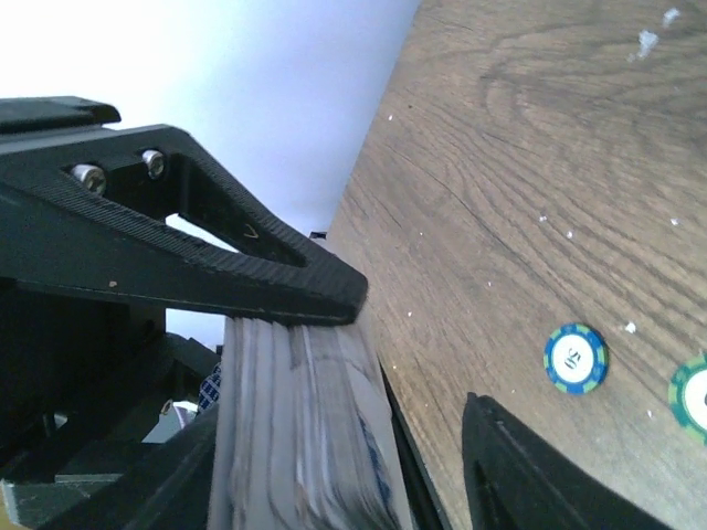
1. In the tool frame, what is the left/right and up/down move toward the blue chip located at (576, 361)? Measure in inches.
right by 4.9 in, down by 3.2 in
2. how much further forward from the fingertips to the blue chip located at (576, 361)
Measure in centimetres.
around 12.8 cm
